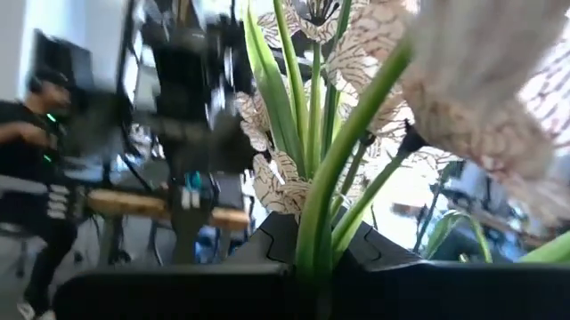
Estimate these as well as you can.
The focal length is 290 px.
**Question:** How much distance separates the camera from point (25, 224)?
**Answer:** 1.469 meters.

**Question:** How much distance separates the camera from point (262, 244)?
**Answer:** 0.067 meters.

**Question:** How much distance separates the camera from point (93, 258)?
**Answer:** 1.462 meters.

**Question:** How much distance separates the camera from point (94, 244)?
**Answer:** 1.454 meters.

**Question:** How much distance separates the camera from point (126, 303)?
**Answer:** 0.035 meters.

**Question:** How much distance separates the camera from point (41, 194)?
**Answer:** 1.452 meters.

